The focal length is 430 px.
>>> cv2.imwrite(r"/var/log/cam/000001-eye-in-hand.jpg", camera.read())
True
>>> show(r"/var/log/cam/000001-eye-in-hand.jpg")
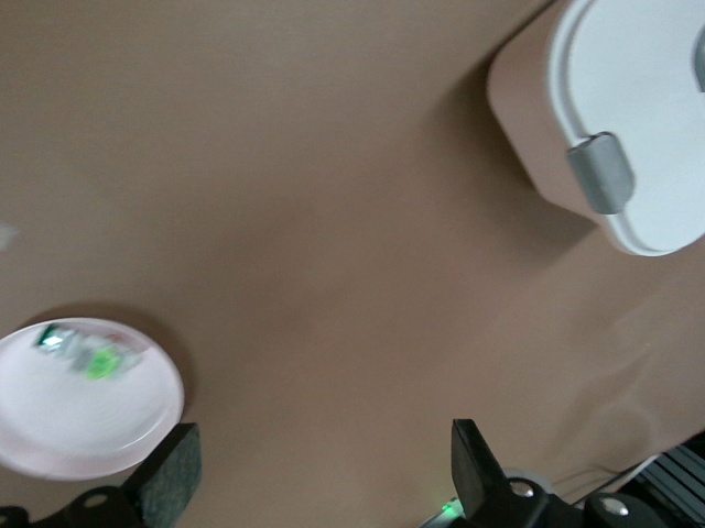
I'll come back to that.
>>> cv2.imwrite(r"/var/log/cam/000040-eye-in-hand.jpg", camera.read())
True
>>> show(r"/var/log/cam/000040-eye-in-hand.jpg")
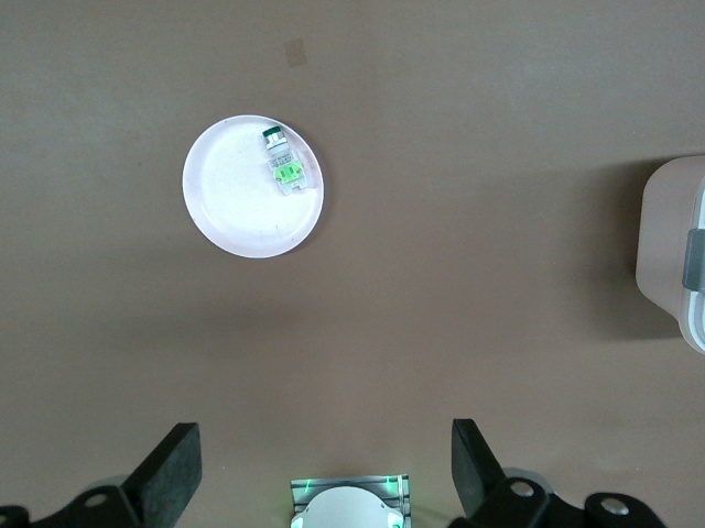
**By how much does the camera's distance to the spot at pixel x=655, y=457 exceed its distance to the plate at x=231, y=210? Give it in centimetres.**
It's 9.4 cm farther away.

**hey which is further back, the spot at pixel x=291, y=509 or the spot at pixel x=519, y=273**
My answer is the spot at pixel x=291, y=509.

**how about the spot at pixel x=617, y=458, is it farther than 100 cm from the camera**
No

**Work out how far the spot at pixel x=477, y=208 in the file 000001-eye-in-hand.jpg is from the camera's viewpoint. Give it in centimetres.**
Close to 48.5 cm.

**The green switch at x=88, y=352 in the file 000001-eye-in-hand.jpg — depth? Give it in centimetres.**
The green switch at x=88, y=352 in the file 000001-eye-in-hand.jpg sits about 39.5 cm away.

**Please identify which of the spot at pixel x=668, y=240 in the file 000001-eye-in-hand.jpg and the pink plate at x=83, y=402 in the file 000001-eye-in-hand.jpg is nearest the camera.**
The nearer one is the spot at pixel x=668, y=240 in the file 000001-eye-in-hand.jpg.

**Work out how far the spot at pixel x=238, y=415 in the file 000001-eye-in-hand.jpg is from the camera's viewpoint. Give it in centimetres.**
The spot at pixel x=238, y=415 in the file 000001-eye-in-hand.jpg sits about 49.2 cm away.

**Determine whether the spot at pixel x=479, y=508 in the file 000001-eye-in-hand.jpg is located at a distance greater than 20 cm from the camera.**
No

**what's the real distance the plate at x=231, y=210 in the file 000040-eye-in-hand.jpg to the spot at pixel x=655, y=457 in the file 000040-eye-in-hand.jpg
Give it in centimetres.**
Approximately 75.4 cm.

